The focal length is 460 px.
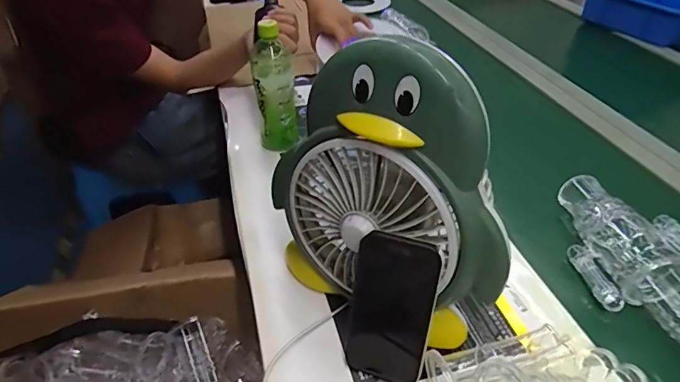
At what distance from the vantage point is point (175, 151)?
1.127 m

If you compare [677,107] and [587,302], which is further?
[677,107]

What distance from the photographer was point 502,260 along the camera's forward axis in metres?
0.412

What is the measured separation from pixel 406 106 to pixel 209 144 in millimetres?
880

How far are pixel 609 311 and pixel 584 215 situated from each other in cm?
12.4

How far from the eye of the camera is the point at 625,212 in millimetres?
566

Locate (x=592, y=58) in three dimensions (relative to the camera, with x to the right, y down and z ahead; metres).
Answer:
(0.797, -0.417, 1.435)

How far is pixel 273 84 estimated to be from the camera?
68.9 cm

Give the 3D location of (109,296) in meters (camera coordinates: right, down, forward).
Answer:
(-0.358, 0.164, 0.705)

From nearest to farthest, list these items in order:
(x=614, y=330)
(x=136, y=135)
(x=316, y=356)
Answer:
1. (x=316, y=356)
2. (x=614, y=330)
3. (x=136, y=135)

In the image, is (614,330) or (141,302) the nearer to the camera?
(614,330)

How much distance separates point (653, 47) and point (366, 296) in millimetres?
955

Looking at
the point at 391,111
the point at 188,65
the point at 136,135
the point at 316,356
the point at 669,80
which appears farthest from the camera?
the point at 669,80

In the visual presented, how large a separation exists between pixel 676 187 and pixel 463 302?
43.9cm

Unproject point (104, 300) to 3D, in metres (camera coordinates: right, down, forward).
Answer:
(-0.363, 0.169, 0.703)

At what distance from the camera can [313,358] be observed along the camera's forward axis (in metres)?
0.466

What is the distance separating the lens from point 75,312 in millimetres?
691

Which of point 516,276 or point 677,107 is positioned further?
point 677,107

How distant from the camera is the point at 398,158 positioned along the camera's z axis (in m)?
0.390

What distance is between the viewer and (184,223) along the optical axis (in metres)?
1.177

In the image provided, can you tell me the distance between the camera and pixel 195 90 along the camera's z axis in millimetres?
954

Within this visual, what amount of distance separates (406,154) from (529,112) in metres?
0.599

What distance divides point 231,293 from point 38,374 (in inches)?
11.87
